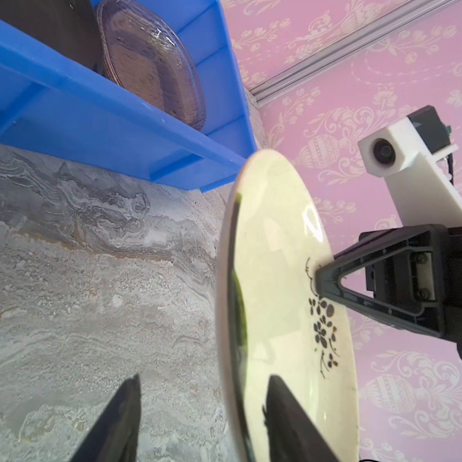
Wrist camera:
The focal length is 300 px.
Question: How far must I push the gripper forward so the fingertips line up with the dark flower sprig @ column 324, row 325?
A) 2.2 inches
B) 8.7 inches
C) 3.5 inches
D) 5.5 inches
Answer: C)

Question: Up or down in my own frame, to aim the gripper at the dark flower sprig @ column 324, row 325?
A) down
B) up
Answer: A)

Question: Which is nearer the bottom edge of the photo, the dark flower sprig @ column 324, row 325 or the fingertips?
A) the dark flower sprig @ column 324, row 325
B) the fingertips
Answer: B)

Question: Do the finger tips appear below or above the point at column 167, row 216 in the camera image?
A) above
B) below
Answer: B)

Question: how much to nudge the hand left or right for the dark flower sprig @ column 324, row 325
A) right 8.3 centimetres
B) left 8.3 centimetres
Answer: A)

